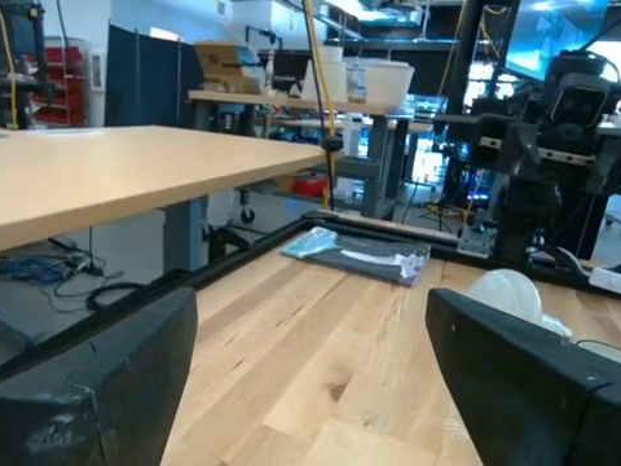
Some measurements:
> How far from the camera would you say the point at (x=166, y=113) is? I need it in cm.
248.5 centimeters
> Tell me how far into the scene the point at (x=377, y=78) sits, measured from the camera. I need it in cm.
204.6 centimeters
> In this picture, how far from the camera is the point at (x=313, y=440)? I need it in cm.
32.4 centimeters
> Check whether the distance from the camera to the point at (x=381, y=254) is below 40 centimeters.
nope
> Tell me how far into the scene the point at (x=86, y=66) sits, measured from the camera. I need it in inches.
140.3 inches
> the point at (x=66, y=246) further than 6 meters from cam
nope
